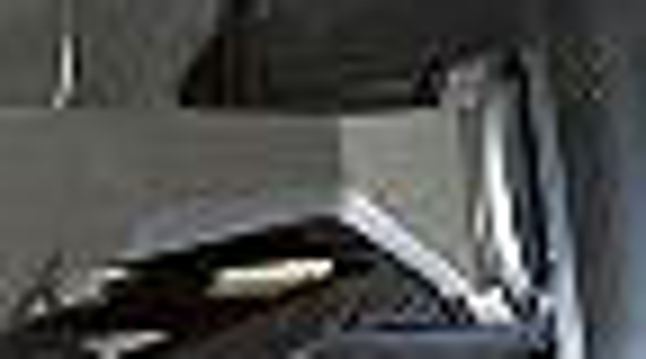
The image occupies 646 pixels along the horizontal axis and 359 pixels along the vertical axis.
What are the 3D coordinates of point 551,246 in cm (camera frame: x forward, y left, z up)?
(35.4, -10.7, -3.1)

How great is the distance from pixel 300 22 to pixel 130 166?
331 mm

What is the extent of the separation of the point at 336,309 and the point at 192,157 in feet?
0.289

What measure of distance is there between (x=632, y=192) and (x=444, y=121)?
127mm

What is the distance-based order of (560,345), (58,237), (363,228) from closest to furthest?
1. (58,237)
2. (363,228)
3. (560,345)

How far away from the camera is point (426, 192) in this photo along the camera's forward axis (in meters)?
0.279

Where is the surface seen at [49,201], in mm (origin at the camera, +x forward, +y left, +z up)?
(150, 49, -4)

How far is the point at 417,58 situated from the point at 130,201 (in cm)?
30.2

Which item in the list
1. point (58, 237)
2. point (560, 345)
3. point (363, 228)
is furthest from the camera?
point (560, 345)

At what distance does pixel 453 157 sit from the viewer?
0.298m

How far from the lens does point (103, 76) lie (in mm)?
522

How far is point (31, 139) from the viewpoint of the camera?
0.149 meters

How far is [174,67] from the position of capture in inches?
19.51

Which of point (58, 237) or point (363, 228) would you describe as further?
point (363, 228)

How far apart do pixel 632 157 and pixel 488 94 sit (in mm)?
93

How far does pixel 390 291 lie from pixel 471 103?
91mm

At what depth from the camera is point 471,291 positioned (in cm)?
30.2

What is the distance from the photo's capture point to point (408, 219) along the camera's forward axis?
0.267m

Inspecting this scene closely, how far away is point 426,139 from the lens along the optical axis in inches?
11.14

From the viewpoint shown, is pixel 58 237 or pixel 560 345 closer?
pixel 58 237

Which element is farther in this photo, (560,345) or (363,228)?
(560,345)

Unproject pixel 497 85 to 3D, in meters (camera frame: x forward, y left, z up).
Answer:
(0.333, -0.076, 0.041)

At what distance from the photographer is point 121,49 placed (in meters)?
0.517
